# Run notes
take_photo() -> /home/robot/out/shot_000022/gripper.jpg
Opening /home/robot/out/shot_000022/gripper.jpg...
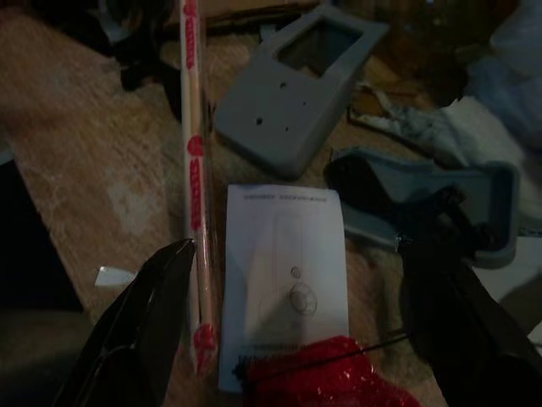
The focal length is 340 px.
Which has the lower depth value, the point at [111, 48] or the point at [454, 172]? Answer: The closer one is the point at [454, 172].
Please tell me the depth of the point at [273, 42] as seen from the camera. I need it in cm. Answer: Somewhere near 17.8cm.
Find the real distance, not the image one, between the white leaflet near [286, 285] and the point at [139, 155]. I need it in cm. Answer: Best guess: 10.9cm.
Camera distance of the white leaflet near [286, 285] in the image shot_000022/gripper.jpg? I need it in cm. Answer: Close to 14.0cm.
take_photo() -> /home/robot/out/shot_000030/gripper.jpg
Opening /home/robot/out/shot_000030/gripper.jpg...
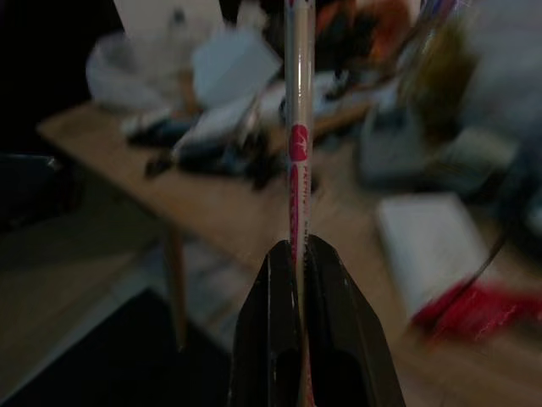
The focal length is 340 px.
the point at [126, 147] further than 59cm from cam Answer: Nope.
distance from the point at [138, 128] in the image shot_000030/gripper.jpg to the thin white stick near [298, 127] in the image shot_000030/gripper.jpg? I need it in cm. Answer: About 35.2cm.
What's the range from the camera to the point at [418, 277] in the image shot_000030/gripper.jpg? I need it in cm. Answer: Estimated at 19.2cm.
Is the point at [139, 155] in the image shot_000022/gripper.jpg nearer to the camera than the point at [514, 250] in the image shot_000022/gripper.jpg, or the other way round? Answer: Going with the point at [514, 250] in the image shot_000022/gripper.jpg.
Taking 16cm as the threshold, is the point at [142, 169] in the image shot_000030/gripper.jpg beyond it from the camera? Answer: Yep.
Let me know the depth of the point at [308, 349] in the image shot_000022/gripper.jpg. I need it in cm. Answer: I'd say 12.9cm.
